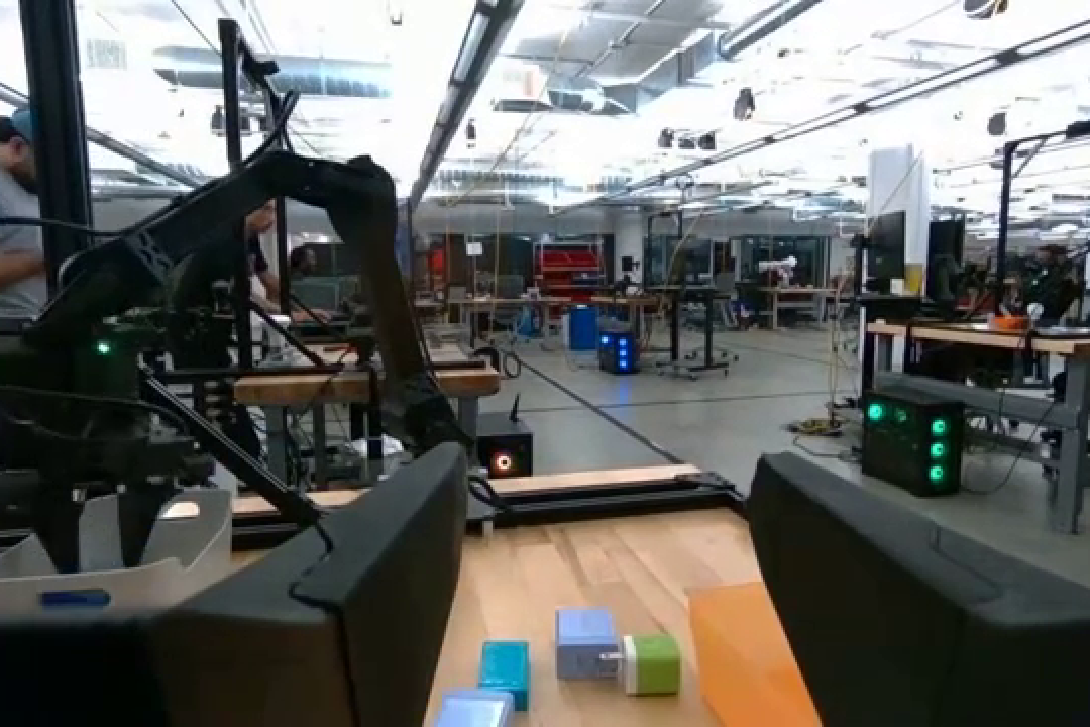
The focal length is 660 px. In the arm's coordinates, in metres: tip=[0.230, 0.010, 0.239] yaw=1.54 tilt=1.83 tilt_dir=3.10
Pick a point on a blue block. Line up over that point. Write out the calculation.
Blue block: pixel (505, 669)
Going straight down, the gripper lands: below the image
Error right in the image ≈ -0.048 m
Error up in the image ≈ 0.335 m
Image right, in the arm's axes = (cos(yaw), sin(yaw)) = (cos(1.54), sin(1.54)) = (0.031, 1.000)
Image up, in the arm's axes = (-sin(yaw), cos(yaw)) = (-1.000, 0.031)
Move = error right · image right + error up · image up = -0.048 · (0.031, 1.000) + 0.335 · (-1.000, 0.031) = (-0.336, -0.038) m
Goal = tip + move = (0.230, 0.010) + (-0.336, -0.038) = (-0.106, -0.028) m
Length of the move = √((-0.336)² + (-0.038)²) = 0.338 m
Lined up to begin with (within 0.02 m)? 0.338 ≥ 0.02, so no
